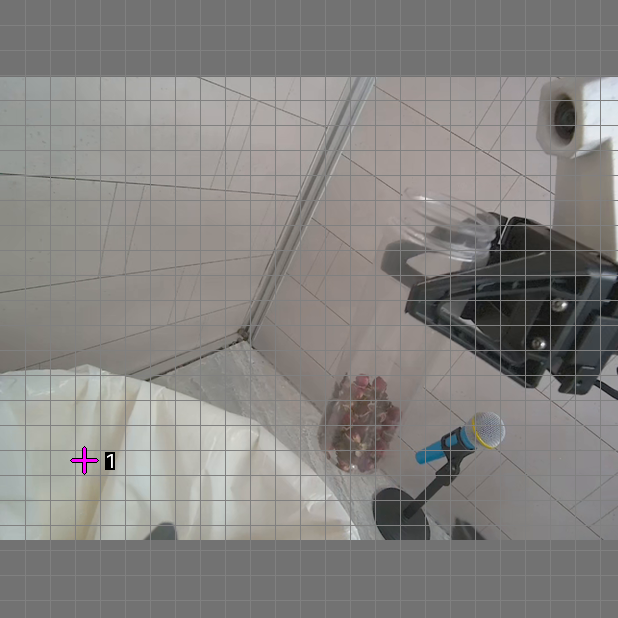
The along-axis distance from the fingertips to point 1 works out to 141 mm.
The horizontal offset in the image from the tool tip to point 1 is 170 mm left.
